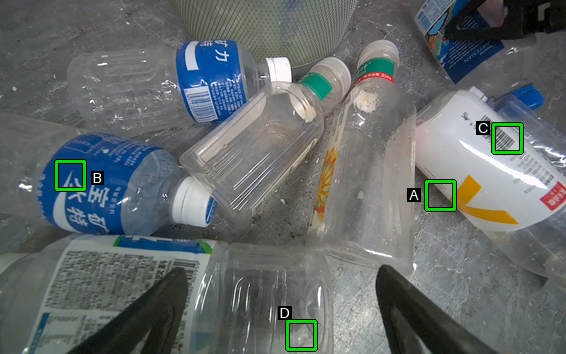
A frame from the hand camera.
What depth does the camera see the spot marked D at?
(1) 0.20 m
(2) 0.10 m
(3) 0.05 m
2
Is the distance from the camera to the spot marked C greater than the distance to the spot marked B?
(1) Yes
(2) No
1
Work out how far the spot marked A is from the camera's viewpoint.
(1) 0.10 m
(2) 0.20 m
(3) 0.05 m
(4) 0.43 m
2
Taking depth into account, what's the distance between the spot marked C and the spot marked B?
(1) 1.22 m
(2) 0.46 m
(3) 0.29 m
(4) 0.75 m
3
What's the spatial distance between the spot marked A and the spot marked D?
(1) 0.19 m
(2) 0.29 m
1
